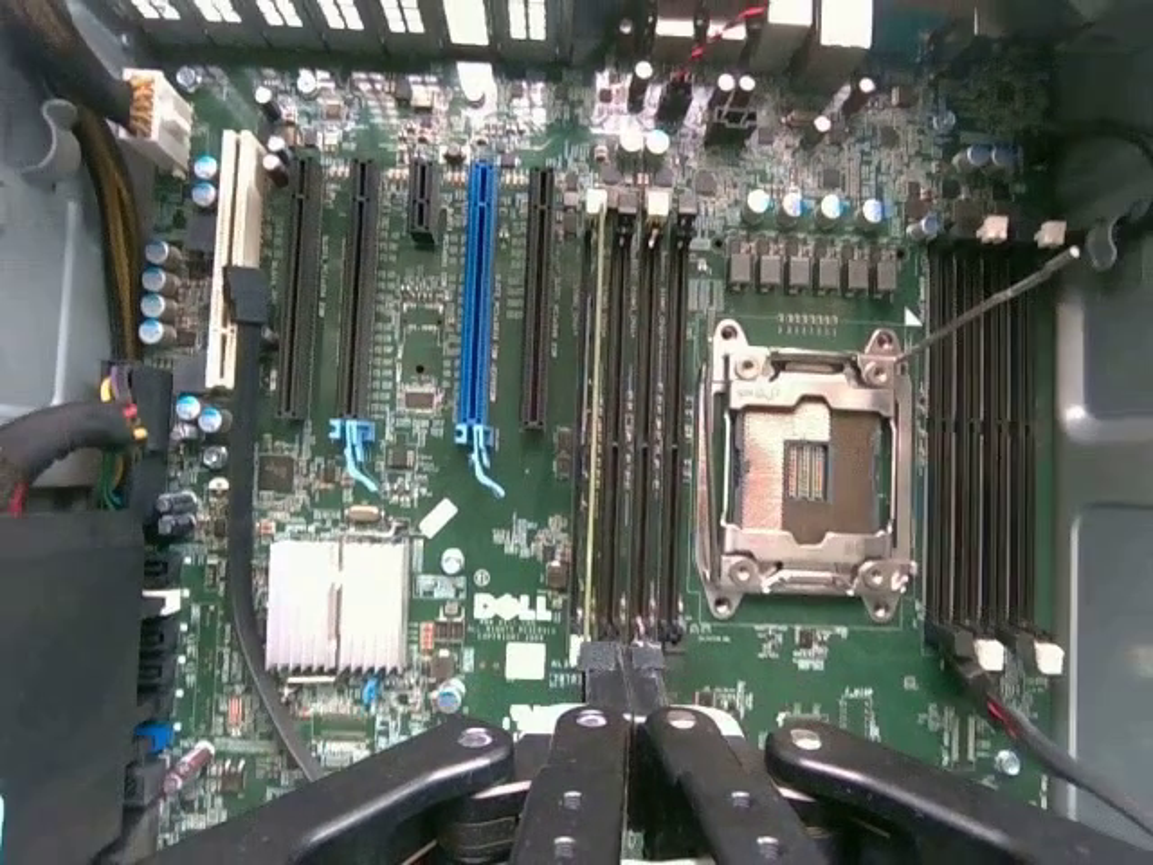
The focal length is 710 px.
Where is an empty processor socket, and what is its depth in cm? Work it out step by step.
Location: (806, 469)
Edges: (804, 594), (808, 351)
Size in pixels = √((808 - 804)² + (594 - 351)²) = 243 px
Real size ≈ 8.4 cm
Depth = focal length · real size / size in pixels = 710 · 8.4 / 243 = 24.5 cm
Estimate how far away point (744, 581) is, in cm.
24.0
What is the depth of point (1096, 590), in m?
0.235
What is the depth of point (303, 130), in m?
0.249
